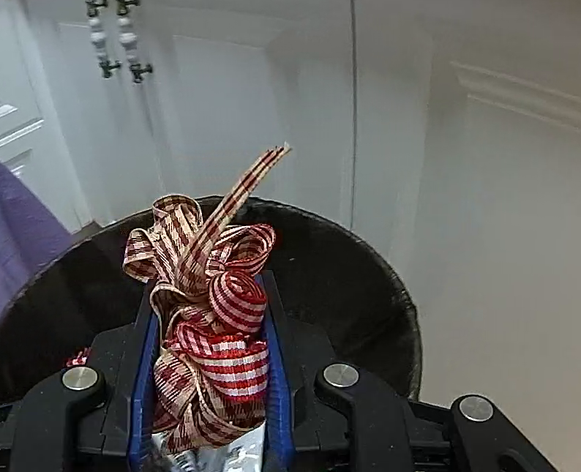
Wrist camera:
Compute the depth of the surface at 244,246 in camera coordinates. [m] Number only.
0.129
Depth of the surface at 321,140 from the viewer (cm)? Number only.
42.0
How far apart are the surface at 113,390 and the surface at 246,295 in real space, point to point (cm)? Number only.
4.1
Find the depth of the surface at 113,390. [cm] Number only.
7.7
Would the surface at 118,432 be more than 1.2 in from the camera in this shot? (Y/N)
Y
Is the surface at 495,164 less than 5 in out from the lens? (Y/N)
N
